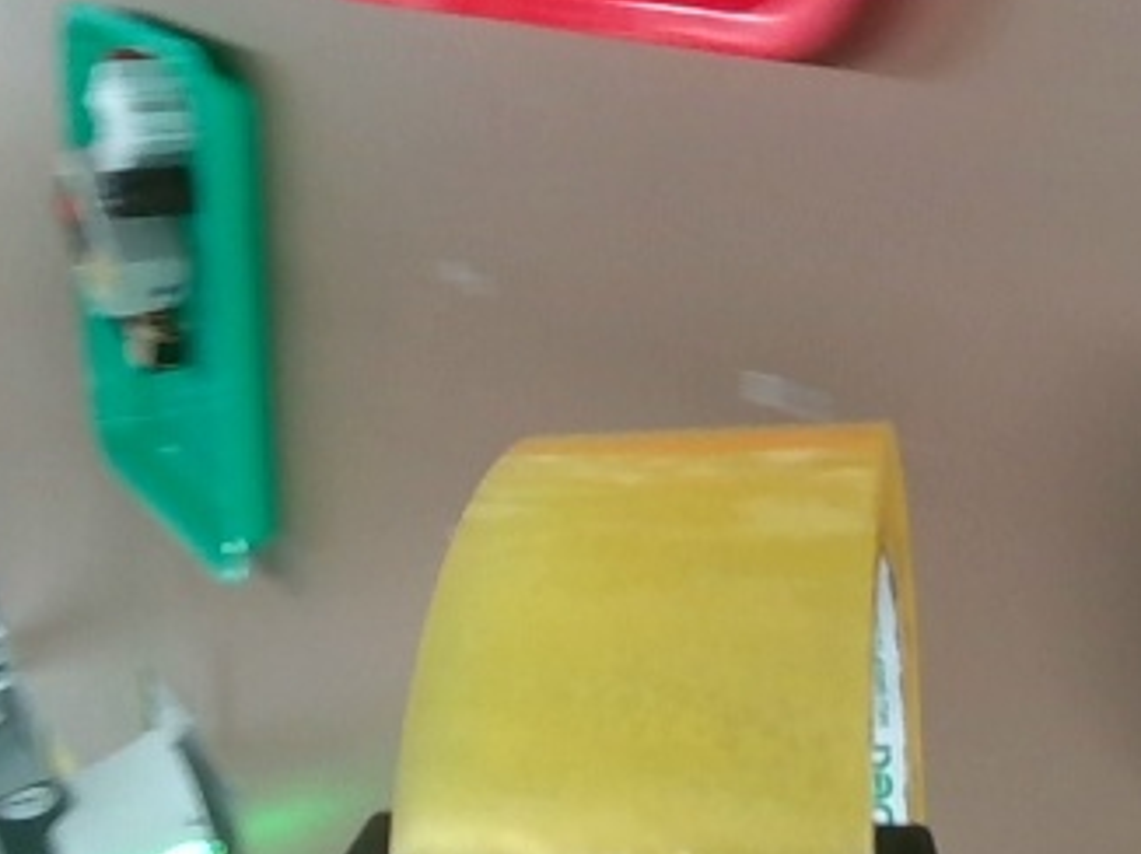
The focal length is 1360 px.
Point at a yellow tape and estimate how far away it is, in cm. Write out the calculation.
Location: (663, 694)
Edges: (393, 831), (869, 831)
Size in the image = 869 - 393 = 476 px
Actual size ≈ 4.5 cm
Depth = focal length * actual size / size in the image = 1360 * 4.5 / 476 = 12.9 cm
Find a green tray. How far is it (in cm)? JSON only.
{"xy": [183, 432], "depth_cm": 91.6}
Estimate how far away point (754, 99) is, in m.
0.443
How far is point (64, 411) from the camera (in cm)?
118.7
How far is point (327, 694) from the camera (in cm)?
83.6
